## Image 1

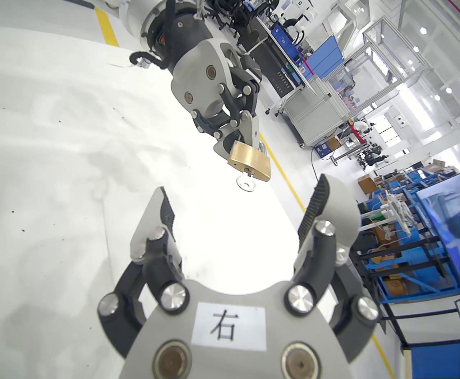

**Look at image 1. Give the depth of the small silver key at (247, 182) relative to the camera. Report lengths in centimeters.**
48

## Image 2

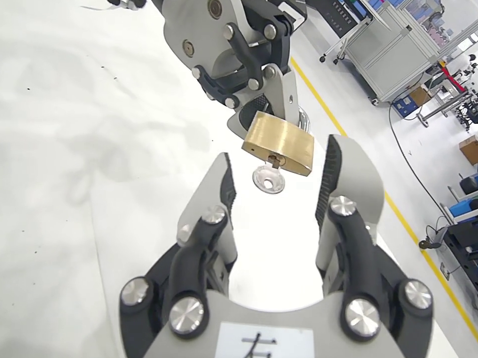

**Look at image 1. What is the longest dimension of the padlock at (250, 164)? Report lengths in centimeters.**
5

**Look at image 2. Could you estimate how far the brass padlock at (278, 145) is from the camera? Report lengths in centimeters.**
15

